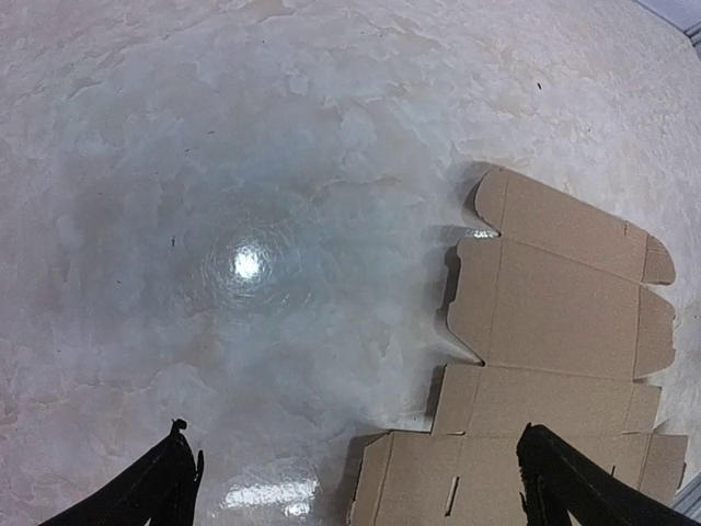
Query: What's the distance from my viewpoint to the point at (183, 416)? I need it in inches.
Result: Approximately 7.8 in
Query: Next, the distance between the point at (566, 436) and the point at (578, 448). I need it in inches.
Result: Approximately 0.8 in
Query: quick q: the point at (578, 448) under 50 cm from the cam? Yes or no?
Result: Yes
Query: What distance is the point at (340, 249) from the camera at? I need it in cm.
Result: Approximately 23.4 cm
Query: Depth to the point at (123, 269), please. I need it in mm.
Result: Approximately 202 mm
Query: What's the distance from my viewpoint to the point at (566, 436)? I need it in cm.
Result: Approximately 25.3 cm
